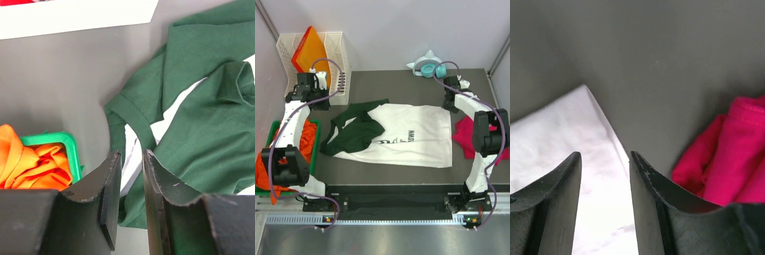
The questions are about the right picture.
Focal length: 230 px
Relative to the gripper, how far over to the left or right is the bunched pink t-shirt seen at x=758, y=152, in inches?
right 3.9
